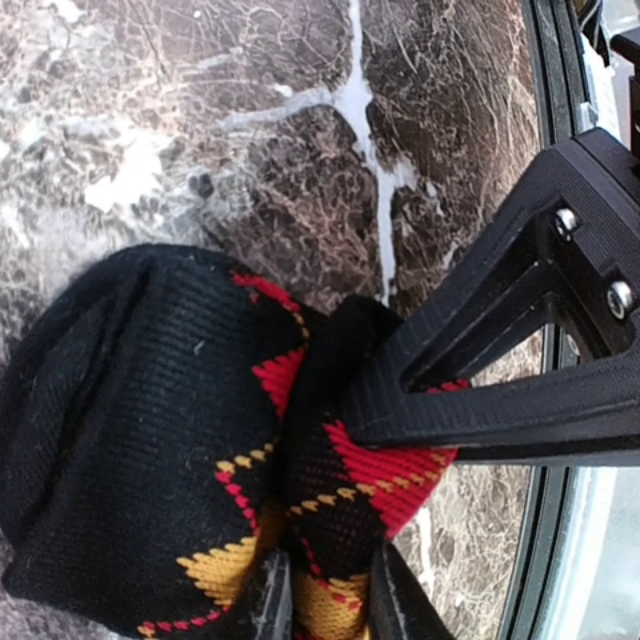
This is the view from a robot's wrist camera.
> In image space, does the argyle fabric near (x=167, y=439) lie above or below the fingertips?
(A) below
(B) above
(B)
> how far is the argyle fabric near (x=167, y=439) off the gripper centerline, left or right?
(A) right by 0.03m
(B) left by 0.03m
(B)
